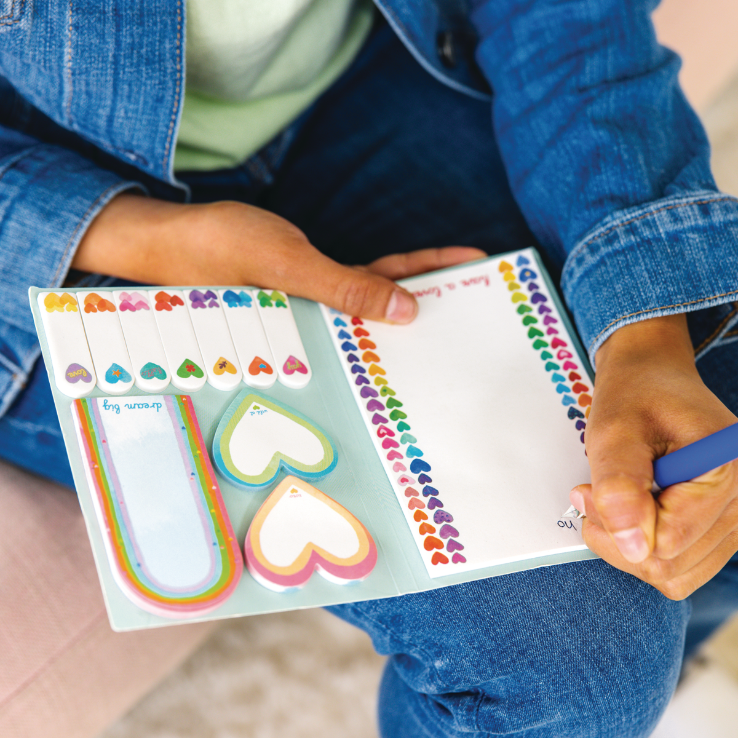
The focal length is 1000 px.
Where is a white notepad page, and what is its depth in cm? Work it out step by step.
Position in the image: (476, 413)
Edge pixels: (448, 272), (505, 561)
Span in pixels = √((505 - 448)² + (561 - 272)²) = 295 px
Real span ≈ 13.8 cm
Distance from the camera = focal length · real span / span in pixels = 1000 · 13.8 / 295 = 46.8 cm
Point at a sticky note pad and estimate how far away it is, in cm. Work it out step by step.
Position in the image: (158, 503)
Edge pixels: (119, 399), (198, 614)
Span in pixels = √((198 - 119)² + (614 - 399)²) = 229 px
Real span ≈ 9.2 cm
Distance from the camera = focal length · real span / span in pixels = 1000 · 9.2 / 229 = 40.2 cm
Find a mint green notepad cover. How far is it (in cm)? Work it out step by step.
Position in the image: (339, 484)
Edge pixels: (78, 493), (587, 550)
Span in pixels = √((587 - 78)² + (550 - 493)²) = 512 px
Real span ≈ 22.0 cm
Distance from the camera = focal length · real span / span in pixels = 1000 · 22.0 / 512 = 43.0 cm
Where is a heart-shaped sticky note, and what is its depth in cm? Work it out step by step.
Position in the image: (305, 539)
Edge pixels: (246, 532), (375, 550)
Span in pixels = √((375 - 246)² + (550 - 532)²) = 130 px
Real span ≈ 5.3 cm
Distance from the camera = focal length · real span / span in pixels = 1000 · 5.3 / 130 = 40.8 cm
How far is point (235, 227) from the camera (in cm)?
48.5
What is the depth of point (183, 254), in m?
0.497
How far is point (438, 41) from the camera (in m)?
0.584
